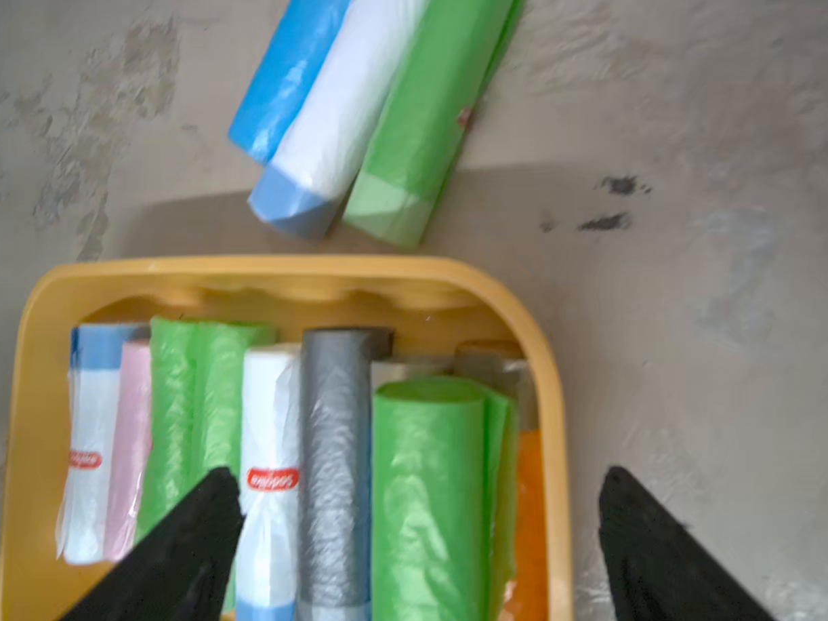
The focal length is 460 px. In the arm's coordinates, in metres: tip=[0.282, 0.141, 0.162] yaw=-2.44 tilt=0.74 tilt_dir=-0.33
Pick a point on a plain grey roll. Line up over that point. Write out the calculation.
Plain grey roll: at (333, 603)
Going straight down, the gripper lands at: (517, 425)
Gap right in the picture ≈ -0.096 m
Gap up in the picture ≈ -0.089 m
Picture right, in the arm's axes = (cos(yaw), sin(yaw)) = (cos(-2.44), sin(-2.44)) = (-0.764, -0.645)
Picture up, in the arm's axes = (-sin(yaw), cos(yaw)) = (0.645, -0.764)
Move = gap right * picture right + gap up * picture up = -0.096 * (-0.764, -0.645) + (-0.089) * (0.645, -0.764) = (0.016, 0.130) m
Target = tip + move = (0.282, 0.141) + (0.016, 0.130) = (0.298, 0.271) m
Length of the move = sqrt(0.016^2 + 0.130^2) = 0.131 m
Lined up before the move (within 0.02 m)? 0.131 >= 0.02, so no
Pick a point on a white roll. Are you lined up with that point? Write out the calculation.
White roll: at (314, 166)
Going straight down, the gripper lands at: (517, 425)
Gap right in the picture ≈ -0.117 m
Gap up in the picture ≈ 0.117 m
Picture right, in the arm's axes = (cos(yaw), sin(yaw)) = (cos(-2.44), sin(-2.44)) = (-0.764, -0.645)
Picture up, in the arm's axes = (-sin(yaw), cos(yaw)) = (0.645, -0.764)
Move = gap right * picture right + gap up * picture up = -0.117 * (-0.764, -0.645) + 0.117 * (0.645, -0.764) = (0.165, -0.014) m
Target = tip + move = (0.282, 0.141) + (0.165, -0.014) = (0.447, 0.127) m
Length of the move = sqrt(0.165^2 + (-0.014)^2) = 0.166 m
Lined up (within 0.02 m)? 0.166 >= 0.02, so no
